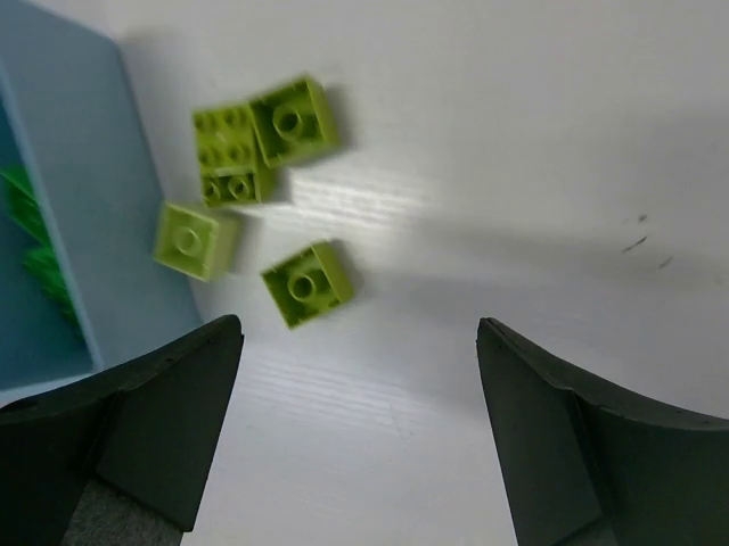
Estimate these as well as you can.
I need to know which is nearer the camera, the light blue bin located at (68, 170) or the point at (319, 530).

The light blue bin located at (68, 170) is nearer the lens.

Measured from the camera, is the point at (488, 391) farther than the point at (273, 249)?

nope

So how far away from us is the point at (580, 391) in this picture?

Depth: 8.3 centimetres.

